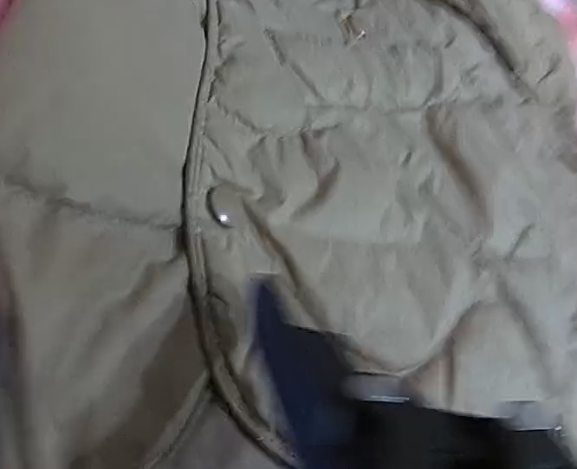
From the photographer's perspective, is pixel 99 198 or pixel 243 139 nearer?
pixel 99 198

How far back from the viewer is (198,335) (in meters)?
0.13

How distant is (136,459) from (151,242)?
0.186 ft

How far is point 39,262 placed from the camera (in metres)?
0.12

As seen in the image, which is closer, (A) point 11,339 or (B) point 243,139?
(A) point 11,339

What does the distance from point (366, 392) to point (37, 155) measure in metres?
0.10

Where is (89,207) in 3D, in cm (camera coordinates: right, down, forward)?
(-5.0, -0.6, 12.9)

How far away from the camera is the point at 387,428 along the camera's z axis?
0.07 m

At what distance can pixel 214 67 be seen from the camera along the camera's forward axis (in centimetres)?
17.3

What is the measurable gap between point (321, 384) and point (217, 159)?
0.10 metres

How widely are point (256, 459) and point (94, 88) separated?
11.2cm

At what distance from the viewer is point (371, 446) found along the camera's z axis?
7.5 centimetres

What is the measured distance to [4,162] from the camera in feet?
0.38

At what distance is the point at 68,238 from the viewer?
0.406 feet

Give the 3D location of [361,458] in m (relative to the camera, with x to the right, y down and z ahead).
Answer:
(0.013, 0.034, 0.077)

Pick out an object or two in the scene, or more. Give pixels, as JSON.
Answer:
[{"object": "khaki quilted jacket", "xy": [303, 102]}]

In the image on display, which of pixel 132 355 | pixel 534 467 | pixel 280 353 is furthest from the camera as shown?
pixel 132 355

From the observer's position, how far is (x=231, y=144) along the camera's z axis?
17.0 centimetres
